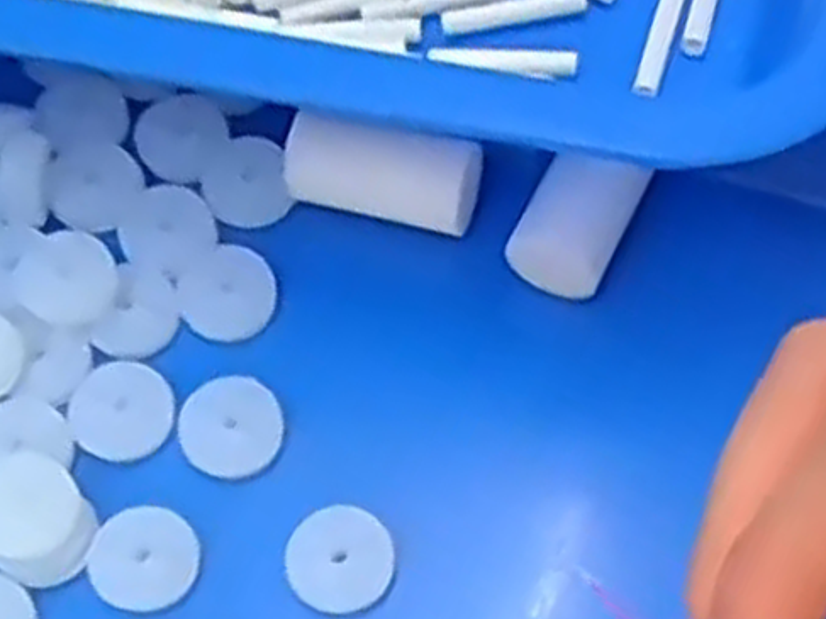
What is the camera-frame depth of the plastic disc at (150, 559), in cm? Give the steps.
Edge pixels: (85, 559), (201, 559)
Actual size across the line of sight ~ 2.3 cm
Size in pixels = 201 - 85 = 116 px
Focal length ~ 1260 px
Distance from the camera = focal length * actual size / size in pixels = 1260 * 2.3 / 116 = 25.0 cm
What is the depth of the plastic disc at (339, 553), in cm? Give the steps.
Edge pixels: (283, 559), (396, 559)
Actual size across the line of sight ~ 2.2 cm
Size in pixels = 396 - 283 = 113 px
Distance from the camera = focal length * actual size / size in pixels = 1260 * 2.2 / 113 = 24.5 cm
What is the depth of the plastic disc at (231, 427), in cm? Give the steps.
Edge pixels: (176, 427), (285, 427)
Actual size across the line of sight ~ 2.3 cm
Size in pixels = 285 - 176 = 109 px
Distance from the camera = focal length * actual size / size in pixels = 1260 * 2.3 / 109 = 26.6 cm
